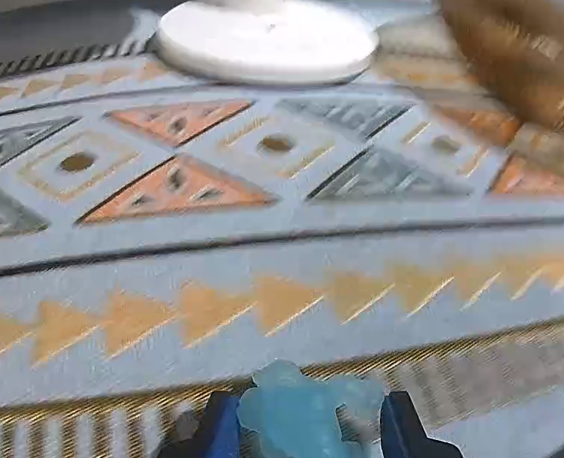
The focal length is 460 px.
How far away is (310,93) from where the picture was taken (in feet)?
0.902

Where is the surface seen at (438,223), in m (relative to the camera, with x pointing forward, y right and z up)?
(0.204, 0.072, 0.004)

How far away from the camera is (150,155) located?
0.706 ft

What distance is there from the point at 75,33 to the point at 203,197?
234 mm

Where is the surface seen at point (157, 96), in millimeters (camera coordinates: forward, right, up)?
(255, -73, 78)

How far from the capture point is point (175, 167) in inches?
8.27

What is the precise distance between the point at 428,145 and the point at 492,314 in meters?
0.117

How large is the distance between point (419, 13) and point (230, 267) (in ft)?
1.243

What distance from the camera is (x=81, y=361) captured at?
0.136 m

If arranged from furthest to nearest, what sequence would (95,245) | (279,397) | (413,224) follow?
(413,224), (95,245), (279,397)

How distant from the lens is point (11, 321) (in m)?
0.142

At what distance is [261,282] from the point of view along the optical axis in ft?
0.549

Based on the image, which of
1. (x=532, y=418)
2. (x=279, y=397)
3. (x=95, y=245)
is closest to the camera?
(x=279, y=397)

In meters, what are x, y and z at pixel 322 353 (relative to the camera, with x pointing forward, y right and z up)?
(0.149, 0.013, -0.041)

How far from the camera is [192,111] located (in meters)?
0.246

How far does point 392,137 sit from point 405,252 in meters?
0.089

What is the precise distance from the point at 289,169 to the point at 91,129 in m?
0.108

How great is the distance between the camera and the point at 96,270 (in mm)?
163

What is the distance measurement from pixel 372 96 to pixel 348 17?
10.7cm

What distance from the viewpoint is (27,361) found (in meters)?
0.132

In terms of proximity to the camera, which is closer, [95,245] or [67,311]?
[67,311]

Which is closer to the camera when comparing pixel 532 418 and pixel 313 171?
pixel 532 418

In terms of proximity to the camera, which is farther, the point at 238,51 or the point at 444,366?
the point at 238,51
